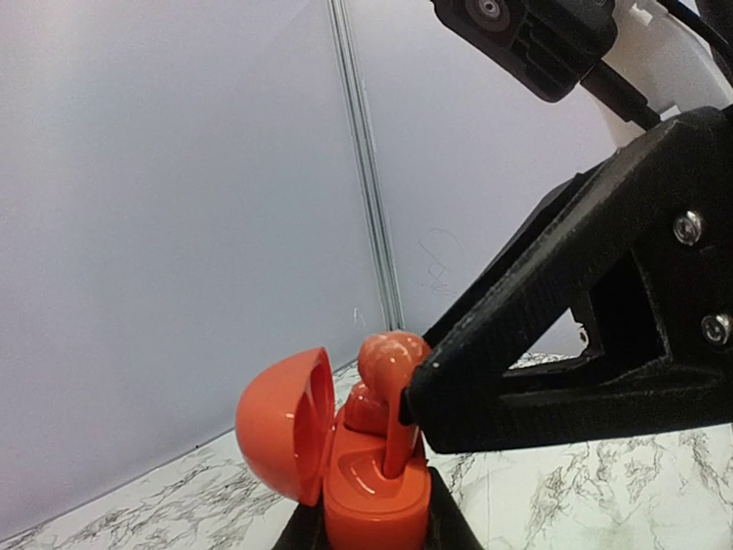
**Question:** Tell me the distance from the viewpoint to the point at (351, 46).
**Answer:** ~83.0 centimetres.

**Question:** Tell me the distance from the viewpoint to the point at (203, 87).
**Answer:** ~58.9 centimetres.

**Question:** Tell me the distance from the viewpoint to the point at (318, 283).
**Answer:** ~79.8 centimetres.

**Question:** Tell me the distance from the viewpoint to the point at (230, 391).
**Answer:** ~64.0 centimetres.

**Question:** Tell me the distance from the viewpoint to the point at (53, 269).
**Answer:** ~42.3 centimetres.

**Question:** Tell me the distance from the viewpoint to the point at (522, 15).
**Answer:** ~7.9 centimetres.

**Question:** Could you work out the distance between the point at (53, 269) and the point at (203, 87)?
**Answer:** ~40.1 centimetres.

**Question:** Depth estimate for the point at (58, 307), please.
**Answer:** ~42.9 centimetres.

